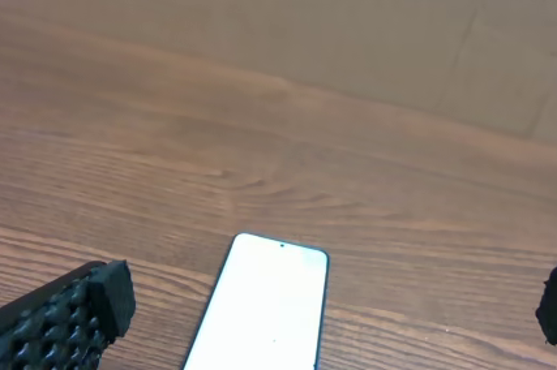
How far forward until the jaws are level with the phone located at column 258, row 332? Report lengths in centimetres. 10.9 cm
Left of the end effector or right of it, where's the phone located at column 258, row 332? Left
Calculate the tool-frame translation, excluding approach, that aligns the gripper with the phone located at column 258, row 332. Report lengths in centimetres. Left: 3.8 cm, then down: 15.1 cm
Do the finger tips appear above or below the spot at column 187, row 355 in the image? Above
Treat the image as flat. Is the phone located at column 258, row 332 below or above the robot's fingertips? Below
